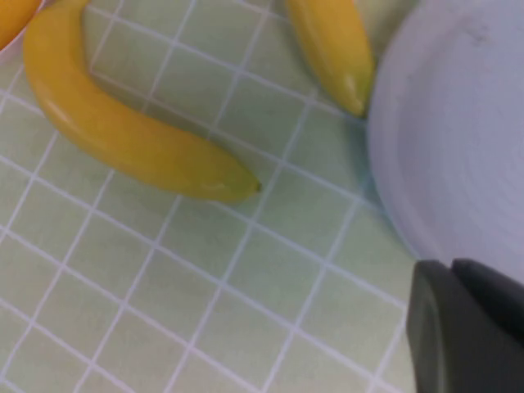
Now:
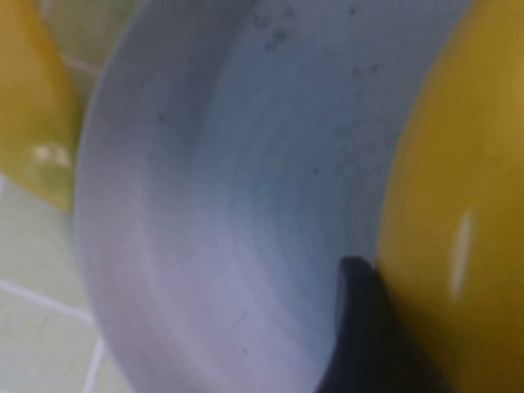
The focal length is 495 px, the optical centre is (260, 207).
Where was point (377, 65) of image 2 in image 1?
out of view
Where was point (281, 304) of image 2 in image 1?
[464, 198]
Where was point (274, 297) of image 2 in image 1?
[460, 193]
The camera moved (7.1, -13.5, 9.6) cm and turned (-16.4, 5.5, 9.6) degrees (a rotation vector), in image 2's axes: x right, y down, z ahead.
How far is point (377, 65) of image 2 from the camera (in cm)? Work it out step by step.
Match in image 1: out of view, so can't triangulate
Depth by eye: about 15.8 cm
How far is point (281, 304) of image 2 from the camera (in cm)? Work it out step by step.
Match in image 1: (464, 198)
Lens distortion: small
With the camera's turn undone = (464, 198) rotated by (16.4, -5.5, -9.6) degrees = (404, 23)
Shift in y = 23 - 304 = -281 px
Pixels from centre = 23 - 207 = -184 px
Depth = (focal length * move down - pixels from centre * move ahead) / shift = (495 * (-13.5) - (-184) * 9.6) / (-281) = (-6682.5 - (-1766.4)) / (-281) = -4916.1 / (-281) = 17.5 cm
